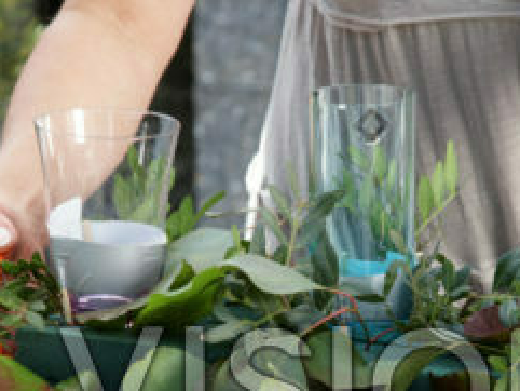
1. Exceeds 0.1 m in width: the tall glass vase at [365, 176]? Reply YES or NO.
NO
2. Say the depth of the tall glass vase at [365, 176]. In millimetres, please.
About 1152 mm
